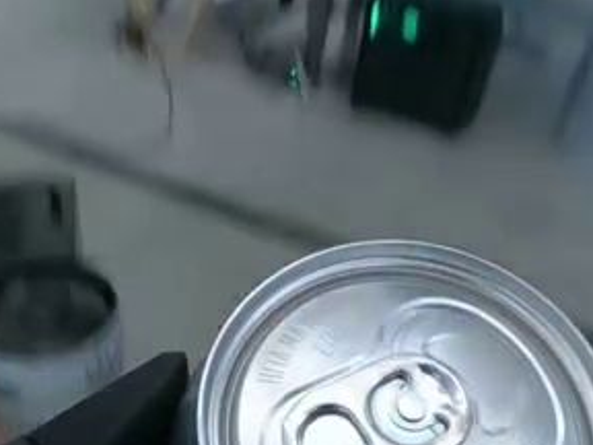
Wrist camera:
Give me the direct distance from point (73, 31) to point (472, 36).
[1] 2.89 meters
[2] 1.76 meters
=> 2
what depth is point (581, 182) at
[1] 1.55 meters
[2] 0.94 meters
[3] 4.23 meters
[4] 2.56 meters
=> 4
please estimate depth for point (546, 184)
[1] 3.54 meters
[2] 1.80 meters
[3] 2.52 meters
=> 3
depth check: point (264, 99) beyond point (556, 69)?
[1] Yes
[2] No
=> 2
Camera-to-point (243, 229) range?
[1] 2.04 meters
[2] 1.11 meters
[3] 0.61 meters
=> 1
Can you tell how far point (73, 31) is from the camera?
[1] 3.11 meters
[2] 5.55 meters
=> 1
